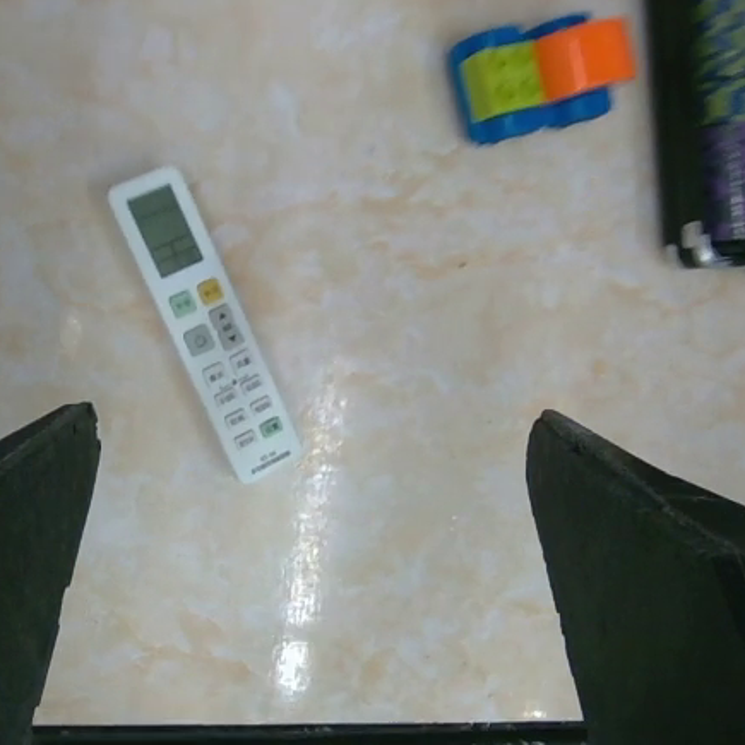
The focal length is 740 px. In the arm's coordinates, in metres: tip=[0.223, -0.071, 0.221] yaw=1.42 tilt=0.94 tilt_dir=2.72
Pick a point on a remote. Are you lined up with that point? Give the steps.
Remote: pixel (154, 206)
Going straight down, the gripper lands at: (147, 384)
Error right in the picture ~ -0.001 m
Error up in the picture ~ 0.080 m
Picture right, in the arm's axes = (cos(yaw), sin(yaw)) = (cos(1.42), sin(1.42)) = (0.150, 0.989)
Picture up, in the arm's axes = (-sin(yaw), cos(yaw)) = (-0.989, 0.150)
Move = error right * picture right + error up * picture up = -0.001 * (0.150, 0.989) + 0.080 * (-0.989, 0.150) = (-0.079, 0.011) m
New position = tip + move = (0.223, -0.071) + (-0.079, 0.011) = (0.144, -0.060) m
Distance to move = sqrt((-0.079)**2 + 0.011**2) = 0.080 m
Lined up (within 0.02 m)? 0.080 >= 0.02, so no
